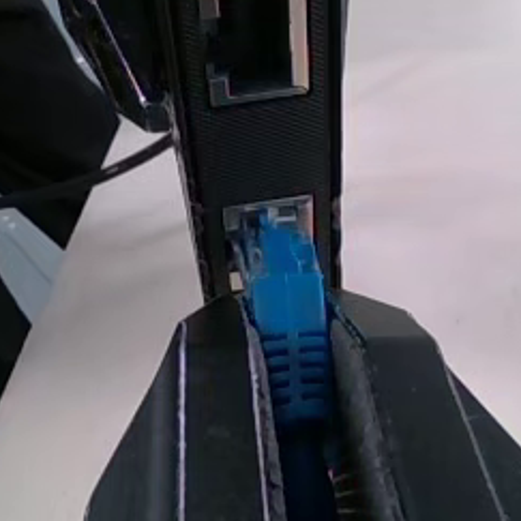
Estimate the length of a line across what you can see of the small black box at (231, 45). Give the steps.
Actual size: about 2.1 cm
Endpoints: (163, 54), (344, 32)
Size in pixels = sqrt((344 - 163)^2 + (54 - 32)^2) = 182 px
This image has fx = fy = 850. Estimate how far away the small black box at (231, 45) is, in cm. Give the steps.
Depth = focal length * actual size / size in pixels = 850 * 2.1 / 182 = 9.8 cm
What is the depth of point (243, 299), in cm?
9.0
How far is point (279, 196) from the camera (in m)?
0.107
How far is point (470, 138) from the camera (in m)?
0.289
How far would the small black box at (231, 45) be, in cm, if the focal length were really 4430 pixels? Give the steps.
Depth = focal length * actual size / size in pixels = 4430 * 2.1 / 182 = 51.1 cm
